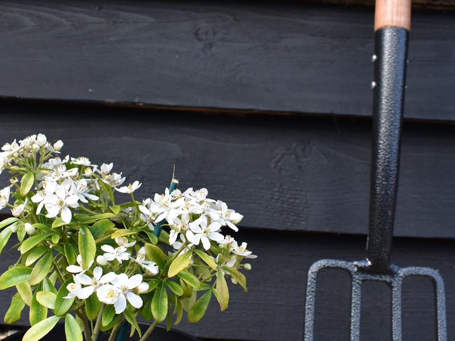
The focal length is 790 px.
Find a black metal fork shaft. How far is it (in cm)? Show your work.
Location: (386, 141)
Edge pixels: (379, 271), (394, 26)
Span in the image = sqrt((394 - 379)**2 + (271 - 26)**2) = 245 px
Physical span ~ 30.7 cm
Distance from the camera = focal length * physical span / span in the image = 790 * 30.7 / 245 = 99.0 cm
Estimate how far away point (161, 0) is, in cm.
111.7
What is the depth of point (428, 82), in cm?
112.1
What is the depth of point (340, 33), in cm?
111.8
